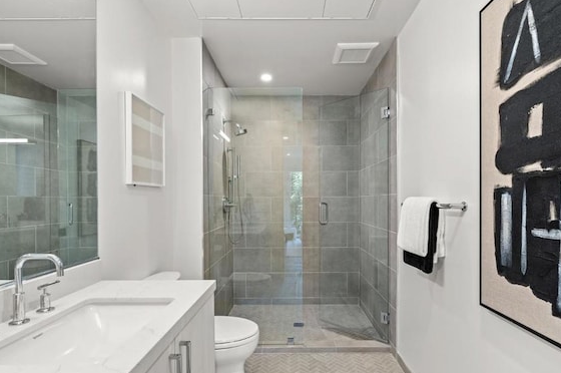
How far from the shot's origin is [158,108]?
2.44m

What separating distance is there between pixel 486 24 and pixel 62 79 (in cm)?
174

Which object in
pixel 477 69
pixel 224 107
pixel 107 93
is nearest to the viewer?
pixel 477 69

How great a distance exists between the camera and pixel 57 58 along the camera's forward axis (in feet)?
4.76

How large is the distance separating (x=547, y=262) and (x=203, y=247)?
2.21 m

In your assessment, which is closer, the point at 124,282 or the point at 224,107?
the point at 124,282

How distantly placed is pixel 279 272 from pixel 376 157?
138 cm

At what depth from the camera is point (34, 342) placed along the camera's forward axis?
1.08 metres

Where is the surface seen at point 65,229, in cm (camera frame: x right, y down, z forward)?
(-91, 18, 149)

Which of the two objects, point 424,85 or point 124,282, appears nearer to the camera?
point 124,282

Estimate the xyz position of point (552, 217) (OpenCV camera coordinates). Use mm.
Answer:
(820, 92, 1001)

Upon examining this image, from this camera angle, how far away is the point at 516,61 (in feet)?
3.89

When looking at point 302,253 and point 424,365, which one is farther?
point 302,253

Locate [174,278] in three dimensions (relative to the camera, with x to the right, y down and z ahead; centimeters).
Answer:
(-69, 60, 228)

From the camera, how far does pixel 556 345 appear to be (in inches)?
38.5

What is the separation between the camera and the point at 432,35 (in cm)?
197

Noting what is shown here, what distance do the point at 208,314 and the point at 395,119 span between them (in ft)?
6.48

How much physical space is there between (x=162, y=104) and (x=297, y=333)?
2.09 m

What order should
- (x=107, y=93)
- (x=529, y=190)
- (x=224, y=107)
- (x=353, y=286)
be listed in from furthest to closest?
(x=353, y=286), (x=224, y=107), (x=107, y=93), (x=529, y=190)

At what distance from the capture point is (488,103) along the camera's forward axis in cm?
136

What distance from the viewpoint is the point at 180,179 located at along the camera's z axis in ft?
8.90

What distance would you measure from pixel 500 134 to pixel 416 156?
0.96 meters

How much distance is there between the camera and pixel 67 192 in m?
1.50
